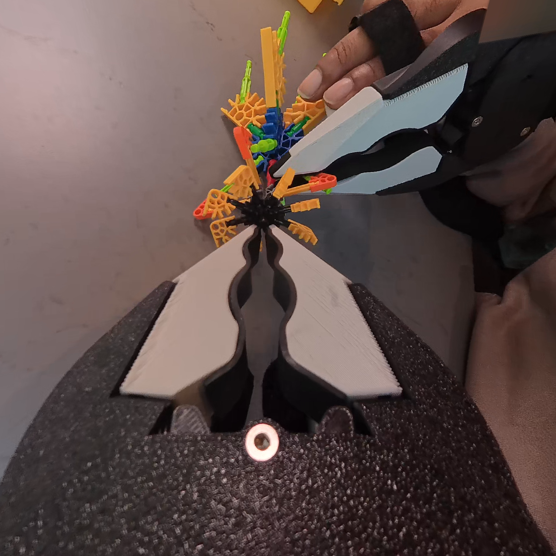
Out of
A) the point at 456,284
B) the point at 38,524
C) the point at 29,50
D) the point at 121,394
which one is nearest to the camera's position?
the point at 38,524

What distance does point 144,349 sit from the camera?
7.4 cm

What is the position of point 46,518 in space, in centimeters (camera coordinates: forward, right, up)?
(4.4, -3.5, -3.6)

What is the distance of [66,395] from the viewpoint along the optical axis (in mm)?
63

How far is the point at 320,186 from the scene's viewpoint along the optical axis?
15.3 centimetres

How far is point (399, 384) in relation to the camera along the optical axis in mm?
69

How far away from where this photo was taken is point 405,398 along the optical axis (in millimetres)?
67

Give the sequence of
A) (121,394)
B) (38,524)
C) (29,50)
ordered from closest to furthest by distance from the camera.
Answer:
(38,524), (121,394), (29,50)

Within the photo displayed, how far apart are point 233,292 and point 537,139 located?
1.110 ft

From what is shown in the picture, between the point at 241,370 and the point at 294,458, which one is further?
the point at 241,370

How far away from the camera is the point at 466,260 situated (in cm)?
33.1

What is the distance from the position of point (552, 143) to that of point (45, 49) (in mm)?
399

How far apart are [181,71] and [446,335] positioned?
30.2 centimetres

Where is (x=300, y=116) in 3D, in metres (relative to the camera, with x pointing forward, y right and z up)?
(0.173, 0.014, 0.101)

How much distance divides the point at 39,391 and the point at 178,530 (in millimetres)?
102

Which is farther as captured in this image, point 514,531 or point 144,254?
point 144,254

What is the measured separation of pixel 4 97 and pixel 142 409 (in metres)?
0.164

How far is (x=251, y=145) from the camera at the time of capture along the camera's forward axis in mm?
160

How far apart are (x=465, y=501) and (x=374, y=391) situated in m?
0.022

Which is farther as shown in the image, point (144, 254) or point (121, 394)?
point (144, 254)

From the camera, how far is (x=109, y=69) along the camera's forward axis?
158 mm

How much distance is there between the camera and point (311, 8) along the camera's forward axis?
293 mm

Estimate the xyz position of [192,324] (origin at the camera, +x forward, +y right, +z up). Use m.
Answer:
(0.081, -0.024, -0.013)
